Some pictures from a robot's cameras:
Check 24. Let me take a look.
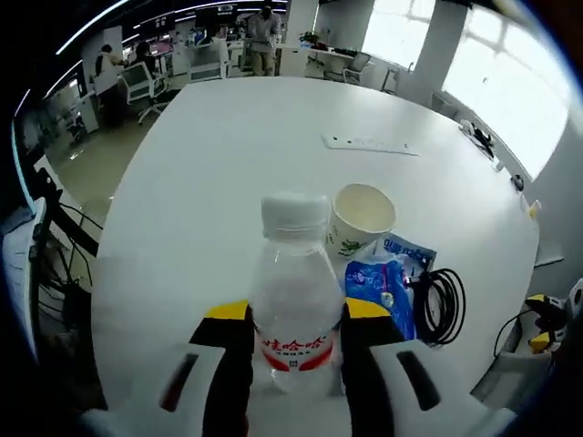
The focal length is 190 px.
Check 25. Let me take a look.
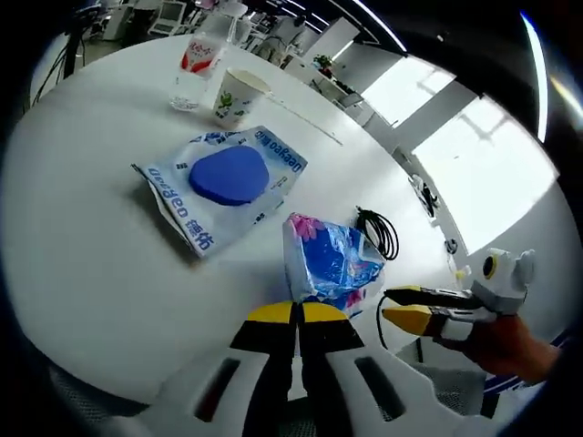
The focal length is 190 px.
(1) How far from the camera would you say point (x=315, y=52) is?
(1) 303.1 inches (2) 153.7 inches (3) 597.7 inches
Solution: (2)
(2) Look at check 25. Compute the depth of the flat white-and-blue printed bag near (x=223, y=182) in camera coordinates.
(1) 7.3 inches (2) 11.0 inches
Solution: (1)
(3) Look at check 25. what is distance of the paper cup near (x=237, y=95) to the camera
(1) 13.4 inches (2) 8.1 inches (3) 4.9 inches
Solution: (2)
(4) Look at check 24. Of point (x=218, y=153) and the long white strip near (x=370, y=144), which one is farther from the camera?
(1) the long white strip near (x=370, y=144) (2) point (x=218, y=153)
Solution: (1)
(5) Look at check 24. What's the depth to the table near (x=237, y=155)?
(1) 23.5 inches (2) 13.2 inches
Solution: (2)
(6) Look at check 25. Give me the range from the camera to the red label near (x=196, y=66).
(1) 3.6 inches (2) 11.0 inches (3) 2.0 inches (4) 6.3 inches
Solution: (4)
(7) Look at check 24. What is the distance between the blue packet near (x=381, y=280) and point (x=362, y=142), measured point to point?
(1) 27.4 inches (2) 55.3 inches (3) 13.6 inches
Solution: (3)
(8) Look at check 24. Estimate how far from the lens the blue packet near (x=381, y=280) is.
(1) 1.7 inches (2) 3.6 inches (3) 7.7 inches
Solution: (3)
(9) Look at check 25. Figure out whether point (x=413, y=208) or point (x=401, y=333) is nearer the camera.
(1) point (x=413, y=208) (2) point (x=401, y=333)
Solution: (2)
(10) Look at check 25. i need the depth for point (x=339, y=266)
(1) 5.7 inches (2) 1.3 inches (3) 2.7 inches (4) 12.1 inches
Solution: (1)
